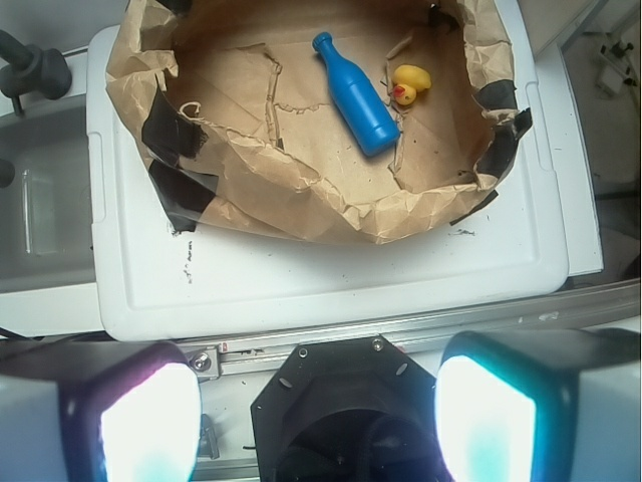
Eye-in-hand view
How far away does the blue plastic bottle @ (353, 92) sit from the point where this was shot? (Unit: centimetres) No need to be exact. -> 27 centimetres.
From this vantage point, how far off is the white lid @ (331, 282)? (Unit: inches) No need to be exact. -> 11 inches.
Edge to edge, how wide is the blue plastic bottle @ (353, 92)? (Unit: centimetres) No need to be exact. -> 3 centimetres.
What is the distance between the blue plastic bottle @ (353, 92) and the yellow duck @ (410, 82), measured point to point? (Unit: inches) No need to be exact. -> 2 inches.
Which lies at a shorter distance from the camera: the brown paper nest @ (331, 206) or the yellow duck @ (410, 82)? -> The brown paper nest.
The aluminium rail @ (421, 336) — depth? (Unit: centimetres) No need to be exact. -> 28 centimetres.
